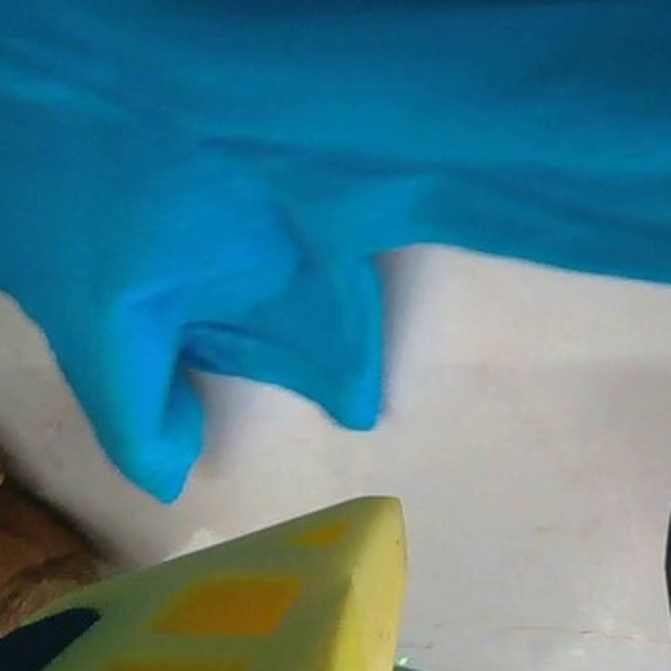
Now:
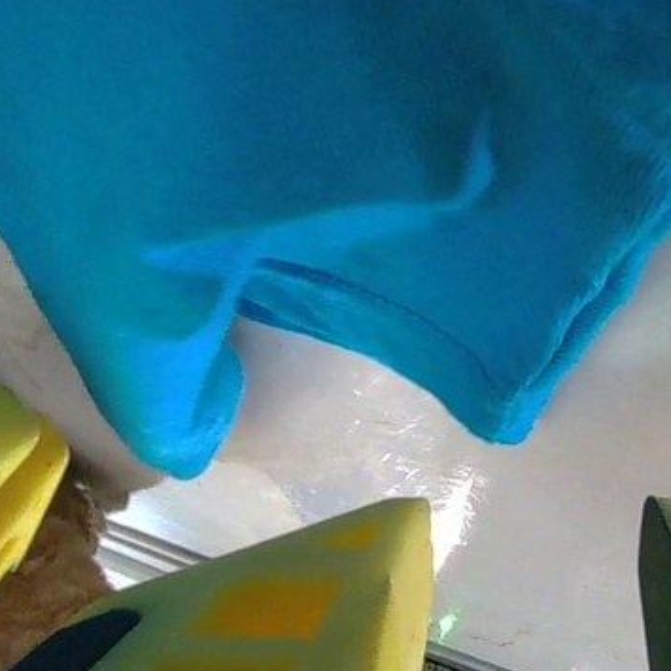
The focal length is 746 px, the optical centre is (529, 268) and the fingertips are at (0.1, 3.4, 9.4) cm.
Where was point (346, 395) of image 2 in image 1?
[275, 424]
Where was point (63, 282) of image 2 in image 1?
[76, 334]
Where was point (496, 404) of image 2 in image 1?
[347, 399]
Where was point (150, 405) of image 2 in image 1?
[129, 409]
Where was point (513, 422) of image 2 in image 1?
[360, 411]
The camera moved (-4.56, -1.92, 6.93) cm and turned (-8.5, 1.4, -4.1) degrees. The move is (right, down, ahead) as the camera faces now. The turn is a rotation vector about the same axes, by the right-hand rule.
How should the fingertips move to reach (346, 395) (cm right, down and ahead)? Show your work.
Match in image 1: (275, 424)
Lens distortion: small
Without the rotation = (275, 424) rotated by (8.5, -1.4, 4.1) degrees = (253, 293)
Shift in y = 293 − 395 = -102 px
Pixels from centre = 293 − 268 = 25 px
Depth = (focal length × move down − pixels from centre × move ahead) / shift = (746 × (-1.92) − 25 × 6.93) / (-102) = (-1432.32 − 173.25) / (-102) = -1605.57 / (-102) = 15.7 cm
Right of the camera = (x − centre x) × depth / focal length = (346 − 529) × 15.7 / 746 = -3.9 cm
Down from the camera = (y − centre y) × depth / focal length = (395 − 268) × 15.7 / 746 = 2.7 cm
From the fingertips = (right, down, depth) − fingertips = (-3.9, 2.7, 15.7) − (0.1, 3.4, 9.4) = (-4.0, -0.7, 6.3) cm
Between the fingers? no
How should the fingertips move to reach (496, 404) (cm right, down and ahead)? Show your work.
Match in image 1: (347, 399)
Lens distortion: small
Without the rotation = (347, 399) rotated by (8.5, -1.4, 4.1) degrees = (325, 274)
Shift in x = 325 − 496 = -171 px
Pixels from centre = 325 − 529 = -204 px
Depth = (focal length × move right − pixels from centre × move ahead) / shift = (746 × (-4.56) − (-204) × 6.93) / (-171) = (-3401.76 − (-1413.72)) / (-171) = -1988.04 / (-171) = 11.6 cm
Right of the camera = (x − centre x) × depth / focal length = (496 − 529) × 11.6 / 746 = -0.5 cm
Down from the camera = (y − centre y) × depth / focal length = (404 − 268) × 11.6 / 746 = 2.1 cm
From the fingertips = (right, down, depth) − fingertips = (-0.5, 2.1, 11.6) − (0.1, 3.4, 9.4) = (-0.6, -1.3, 2.2) cm
Between the fingers? no
